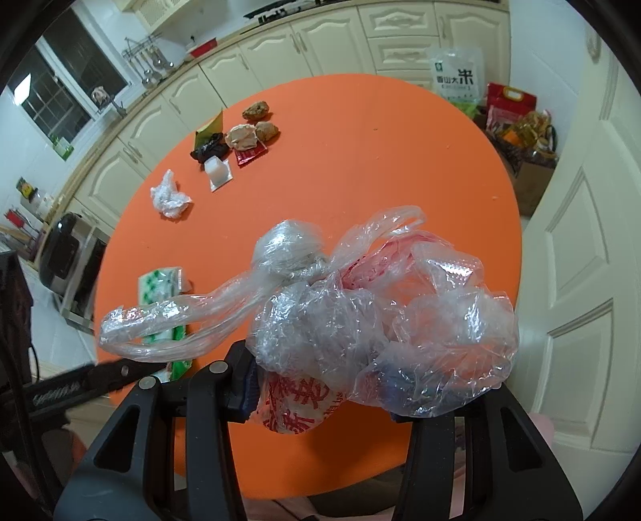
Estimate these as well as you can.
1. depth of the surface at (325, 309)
7.7cm
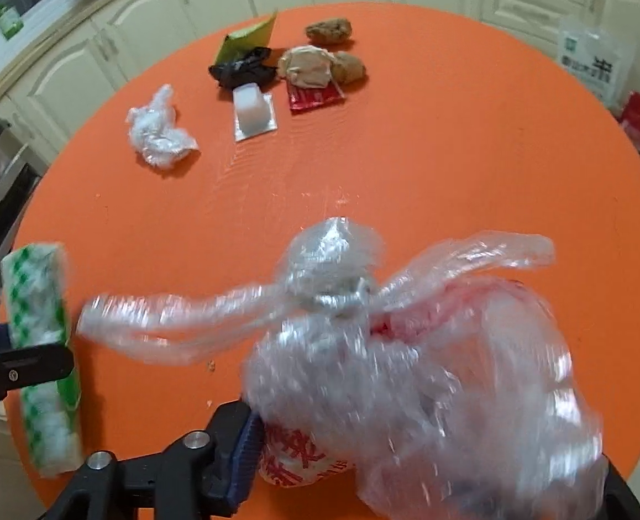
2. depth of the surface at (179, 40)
127.2cm
